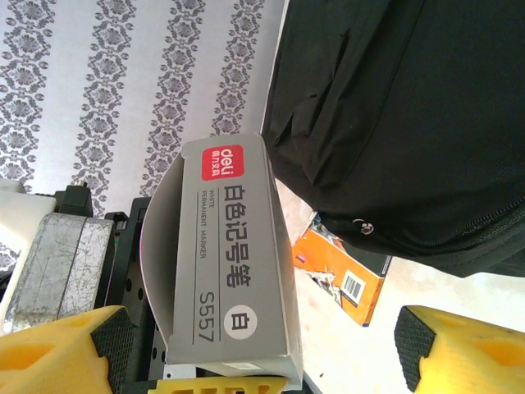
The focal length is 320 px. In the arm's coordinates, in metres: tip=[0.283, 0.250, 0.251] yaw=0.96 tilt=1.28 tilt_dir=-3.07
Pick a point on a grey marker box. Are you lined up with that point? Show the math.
Grey marker box: at (235, 315)
Going straight down, the gripper lands at: (264, 322)
Error right in the image ~ -0.001 m
Error up in the image ~ 0.002 m
Image right, in the arm's axes = (cos(yaw), sin(yaw)) = (cos(0.96), sin(0.96)) = (0.574, 0.819)
Image up, in the arm's axes = (-sin(yaw), cos(yaw)) = (-0.819, 0.574)
Move = error right * image right + error up * image up = -0.001 * (0.574, 0.819) + 0.002 * (-0.819, 0.574) = (-0.002, 0.000) m
Target = tip + move = (0.283, 0.250) + (-0.002, 0.000) = (0.281, 0.250) m
Distance to move = sqrt((-0.002)**2 + 0.000**2) = 0.002 m
Lined up (within 0.02 m)? 0.002 < 0.02, so yes
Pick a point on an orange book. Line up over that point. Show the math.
Orange book: at (350, 272)
Going straight down, the gripper lands at: (264, 322)
Error right in the image ~ -0.229 m (measured in the arm's xy plane; from this camera angle, the point appears right of the landing spot)
Error up in the image ~ 0.066 m
Image right, in the arm's axes = (cos(yaw), sin(yaw)) = (cos(0.96), sin(0.96)) = (0.574, 0.819)
Image up, in the arm's axes = (-sin(yaw), cos(yaw)) = (-0.819, 0.574)
Move = error right * image right + error up * image up = -0.229 * (0.574, 0.819) + 0.066 * (-0.819, 0.574) = (-0.185, -0.150) m
Target = tip + move = (0.283, 0.250) + (-0.185, -0.150) = (0.098, 0.100) m
Distance to move = sqrt((-0.185)**2 + (-0.150)**2) = 0.238 m
Lined up already (within 0.02 m)? 0.238 >= 0.02, so no
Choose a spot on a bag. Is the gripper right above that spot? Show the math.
Bag: at (394, 127)
Going straight down, the gripper lands at: (264, 322)
Error right in the image ~ -0.048 m (measured in the arm's xy plane; from this camera angle, the point appears right of the landing spot)
Error up in the image ~ 0.137 m
Image right, in the arm's axes = (cos(yaw), sin(yaw)) = (cos(0.96), sin(0.96)) = (0.574, 0.819)
Image up, in the arm's axes = (-sin(yaw), cos(yaw)) = (-0.819, 0.574)
Move = error right * image right + error up * image up = -0.048 * (0.574, 0.819) + 0.137 * (-0.819, 0.574) = (-0.140, 0.039) m
Target = tip + move = (0.283, 0.250) + (-0.140, 0.039) = (0.143, 0.289) m
Distance to move = sqrt((-0.140)**2 + 0.039**2) = 0.145 m
Lined up (within 0.02 m)? 0.145 >= 0.02, so no
